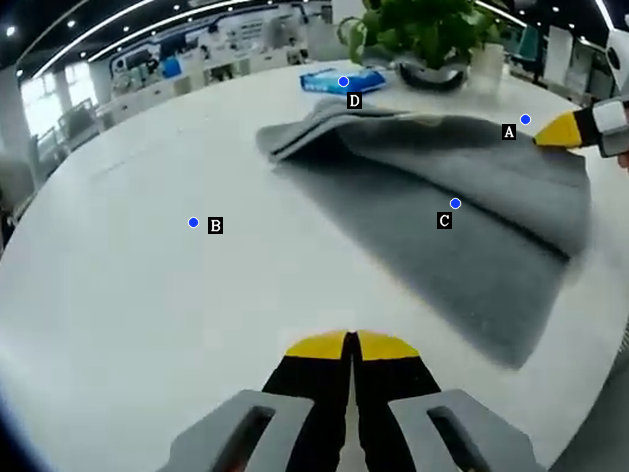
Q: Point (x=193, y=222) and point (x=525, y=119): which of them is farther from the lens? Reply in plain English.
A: That's point (x=525, y=119).
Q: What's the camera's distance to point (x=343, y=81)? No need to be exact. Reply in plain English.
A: Close to 0.43 m.
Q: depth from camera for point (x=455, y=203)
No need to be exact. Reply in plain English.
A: It's 0.18 m away.
